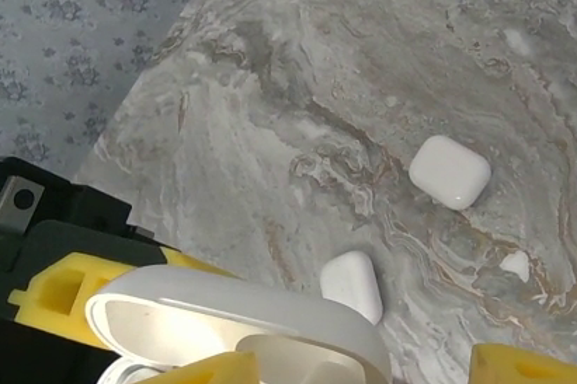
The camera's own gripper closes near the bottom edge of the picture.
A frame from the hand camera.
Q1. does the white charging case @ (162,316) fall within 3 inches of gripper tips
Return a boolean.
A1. true

